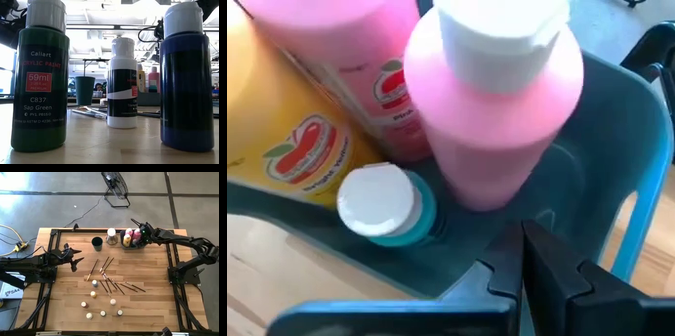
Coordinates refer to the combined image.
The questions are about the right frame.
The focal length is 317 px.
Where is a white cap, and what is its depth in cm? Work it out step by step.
Pixel: (381, 204)
Edge pixels: (377, 165), (380, 236)
Size in the image = √((380 - 377)² + (236 - 165)²) = 71 px
Real size ≈ 2.5 cm
Distance = focal length × real size / size in the image = 317 × 2.5 / 71 = 11.2 cm
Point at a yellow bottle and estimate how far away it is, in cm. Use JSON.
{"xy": [244, 127], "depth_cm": 8.7}
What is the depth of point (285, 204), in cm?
16.8
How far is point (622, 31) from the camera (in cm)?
124.7
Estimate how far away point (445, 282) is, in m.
0.191
